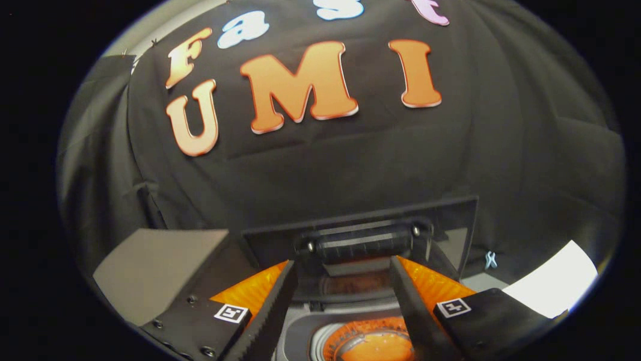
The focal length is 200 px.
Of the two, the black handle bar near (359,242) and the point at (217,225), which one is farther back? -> My answer is the point at (217,225).
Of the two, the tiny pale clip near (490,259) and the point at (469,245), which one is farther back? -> My answer is the tiny pale clip near (490,259).
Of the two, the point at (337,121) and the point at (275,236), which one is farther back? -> My answer is the point at (337,121).
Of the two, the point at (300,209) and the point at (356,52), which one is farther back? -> My answer is the point at (300,209).
